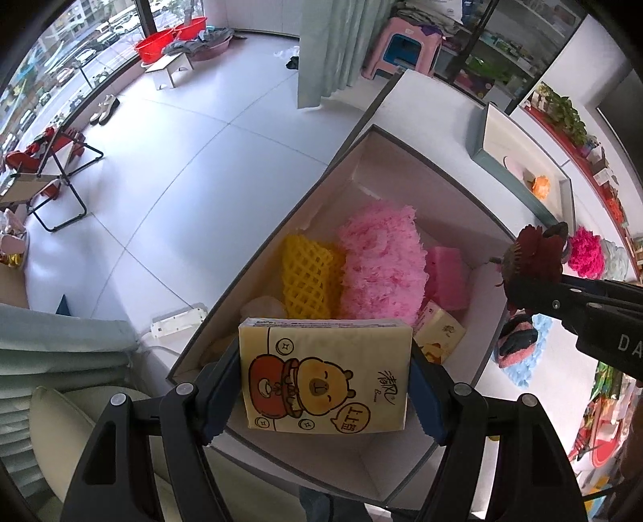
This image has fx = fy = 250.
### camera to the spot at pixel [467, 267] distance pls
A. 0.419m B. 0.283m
B.

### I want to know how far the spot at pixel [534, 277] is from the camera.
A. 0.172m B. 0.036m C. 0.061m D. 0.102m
D.

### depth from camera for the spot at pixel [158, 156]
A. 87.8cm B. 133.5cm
A.

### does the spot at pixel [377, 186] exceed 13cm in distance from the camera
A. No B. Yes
B.

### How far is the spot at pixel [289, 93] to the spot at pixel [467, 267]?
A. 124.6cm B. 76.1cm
A.

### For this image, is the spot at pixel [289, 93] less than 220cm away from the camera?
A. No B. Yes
B.

